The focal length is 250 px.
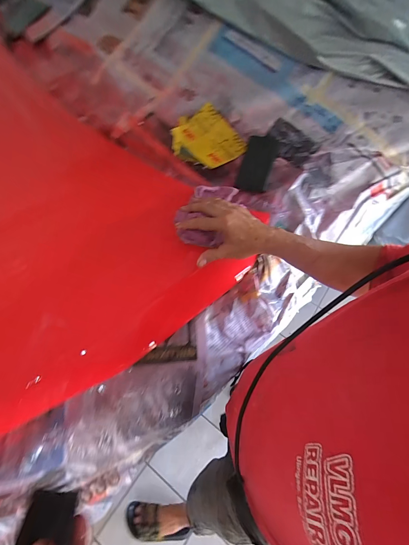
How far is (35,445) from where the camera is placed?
0.386m

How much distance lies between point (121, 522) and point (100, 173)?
133.2cm

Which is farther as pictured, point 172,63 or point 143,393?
point 172,63

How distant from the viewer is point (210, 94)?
592mm

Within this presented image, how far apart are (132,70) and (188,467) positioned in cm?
145.7

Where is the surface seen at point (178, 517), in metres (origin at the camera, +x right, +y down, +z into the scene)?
(-0.094, 0.909, 0.940)

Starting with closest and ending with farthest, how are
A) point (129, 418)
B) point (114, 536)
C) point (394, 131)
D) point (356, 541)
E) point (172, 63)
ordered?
point (356, 541)
point (129, 418)
point (394, 131)
point (172, 63)
point (114, 536)

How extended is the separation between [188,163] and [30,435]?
1.850ft

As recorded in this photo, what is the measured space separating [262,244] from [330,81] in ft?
1.313

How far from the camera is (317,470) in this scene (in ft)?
0.666

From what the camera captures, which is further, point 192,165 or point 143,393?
point 192,165

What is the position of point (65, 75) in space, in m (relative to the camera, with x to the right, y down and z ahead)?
(-0.361, -0.511, 0.658)

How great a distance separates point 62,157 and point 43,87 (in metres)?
0.304

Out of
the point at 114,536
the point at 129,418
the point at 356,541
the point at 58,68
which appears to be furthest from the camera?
the point at 114,536

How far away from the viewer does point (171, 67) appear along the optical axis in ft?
1.953

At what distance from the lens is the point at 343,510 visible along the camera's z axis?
0.172 meters

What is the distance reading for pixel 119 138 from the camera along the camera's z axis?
589mm

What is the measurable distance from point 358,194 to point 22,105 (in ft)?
2.735

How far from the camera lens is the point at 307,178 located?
0.558 m

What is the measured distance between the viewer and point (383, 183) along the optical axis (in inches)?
22.41

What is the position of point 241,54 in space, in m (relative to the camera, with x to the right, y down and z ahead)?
(0.084, -0.494, 0.574)

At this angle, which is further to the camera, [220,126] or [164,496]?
[164,496]

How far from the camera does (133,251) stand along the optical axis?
602 mm
